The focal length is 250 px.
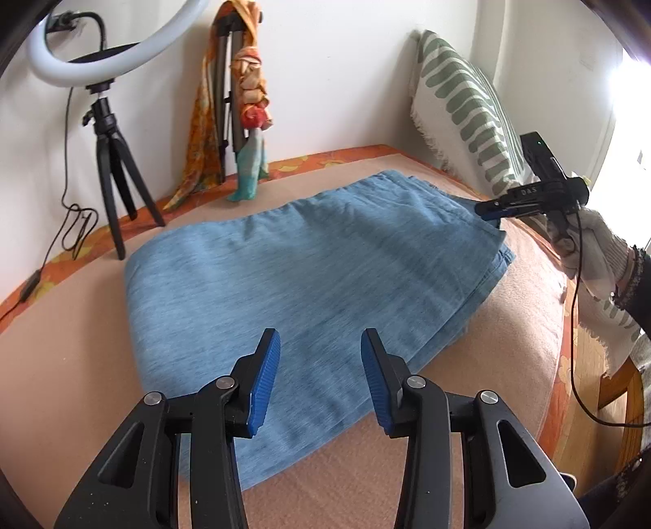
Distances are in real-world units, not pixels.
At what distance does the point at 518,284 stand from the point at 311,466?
0.38 m

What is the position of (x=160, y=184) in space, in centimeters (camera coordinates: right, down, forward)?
(-26.8, -14.5, 34.1)

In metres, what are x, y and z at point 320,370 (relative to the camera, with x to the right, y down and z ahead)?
(0.000, 0.072, 0.171)

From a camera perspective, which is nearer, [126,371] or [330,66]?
[126,371]

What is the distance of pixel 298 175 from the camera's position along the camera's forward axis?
433 millimetres

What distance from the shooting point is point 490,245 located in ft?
0.89

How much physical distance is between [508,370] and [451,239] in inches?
6.77

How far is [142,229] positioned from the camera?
0.29 m

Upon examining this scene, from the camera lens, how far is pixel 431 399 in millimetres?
63

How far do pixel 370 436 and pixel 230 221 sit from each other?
25.9 cm

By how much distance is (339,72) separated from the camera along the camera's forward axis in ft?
1.38

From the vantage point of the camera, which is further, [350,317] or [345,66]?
[345,66]

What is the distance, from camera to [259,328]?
19.6 cm

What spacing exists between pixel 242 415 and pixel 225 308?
149mm

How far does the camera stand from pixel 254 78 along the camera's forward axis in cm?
23.9

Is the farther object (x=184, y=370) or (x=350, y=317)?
(x=350, y=317)

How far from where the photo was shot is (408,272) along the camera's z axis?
239 millimetres

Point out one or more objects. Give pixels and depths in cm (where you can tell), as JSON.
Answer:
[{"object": "peach blanket", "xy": [81, 358]}, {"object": "green-and-white pillow", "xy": [459, 101], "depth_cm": 47.9}, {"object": "black tripod", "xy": [109, 171]}, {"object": "cable", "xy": [572, 325]}, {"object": "orange scarf", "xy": [243, 101], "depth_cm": 26.0}]
